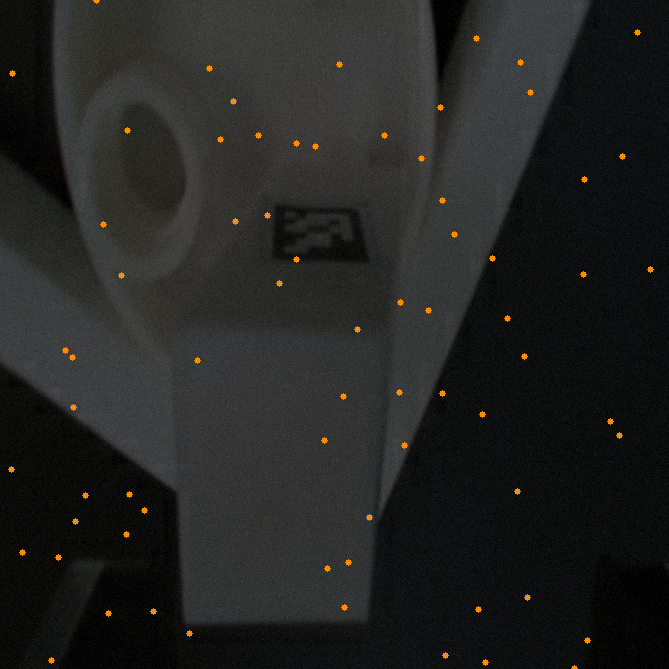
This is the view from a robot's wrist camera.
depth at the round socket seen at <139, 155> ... 0.160 m
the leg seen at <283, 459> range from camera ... 0.091 m
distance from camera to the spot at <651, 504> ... 0.219 m
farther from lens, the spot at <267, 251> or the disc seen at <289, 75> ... the disc seen at <289, 75>
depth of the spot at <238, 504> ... 0.093 m
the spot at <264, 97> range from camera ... 0.158 m
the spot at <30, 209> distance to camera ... 0.155 m
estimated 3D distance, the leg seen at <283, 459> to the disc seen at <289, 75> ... 0.088 m
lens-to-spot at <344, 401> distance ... 0.089 m
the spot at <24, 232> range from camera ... 0.148 m
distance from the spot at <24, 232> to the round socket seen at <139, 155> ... 0.034 m
